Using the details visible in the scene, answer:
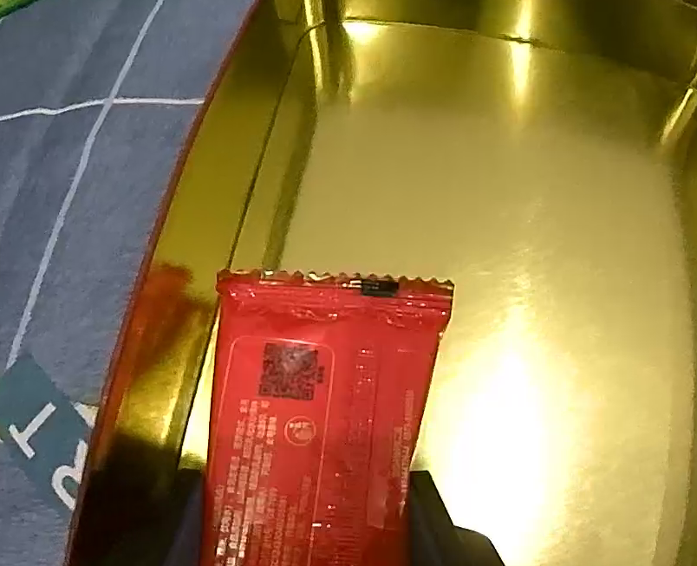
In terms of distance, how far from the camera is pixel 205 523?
11.0 cm

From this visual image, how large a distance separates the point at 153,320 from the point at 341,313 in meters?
0.048

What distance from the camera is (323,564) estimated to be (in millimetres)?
107

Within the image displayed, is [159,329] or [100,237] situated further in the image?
[100,237]

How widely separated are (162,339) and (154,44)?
0.516 ft

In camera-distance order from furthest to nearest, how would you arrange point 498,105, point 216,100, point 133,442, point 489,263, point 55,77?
point 55,77 > point 498,105 > point 489,263 > point 216,100 > point 133,442

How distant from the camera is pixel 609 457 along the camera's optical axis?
0.422ft

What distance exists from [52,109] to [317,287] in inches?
6.15

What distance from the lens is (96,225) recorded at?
6.67 inches

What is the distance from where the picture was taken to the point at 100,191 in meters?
0.176

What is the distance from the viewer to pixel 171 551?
8.0 cm

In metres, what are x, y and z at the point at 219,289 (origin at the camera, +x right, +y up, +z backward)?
(-0.033, -0.002, -0.136)

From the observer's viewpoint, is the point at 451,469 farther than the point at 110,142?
No

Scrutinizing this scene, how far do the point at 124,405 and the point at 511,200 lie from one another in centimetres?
12.7

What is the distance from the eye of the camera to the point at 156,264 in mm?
109

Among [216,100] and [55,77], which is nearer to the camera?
[216,100]

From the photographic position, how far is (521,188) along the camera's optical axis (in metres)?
0.165

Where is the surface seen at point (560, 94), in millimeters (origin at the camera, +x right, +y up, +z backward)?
(81, 72, -182)

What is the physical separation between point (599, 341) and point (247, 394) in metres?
0.100

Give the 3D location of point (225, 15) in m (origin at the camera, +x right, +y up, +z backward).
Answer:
(-0.052, 0.121, -0.213)

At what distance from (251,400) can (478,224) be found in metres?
0.086

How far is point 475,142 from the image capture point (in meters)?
0.173

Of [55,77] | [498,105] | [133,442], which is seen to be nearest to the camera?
[133,442]
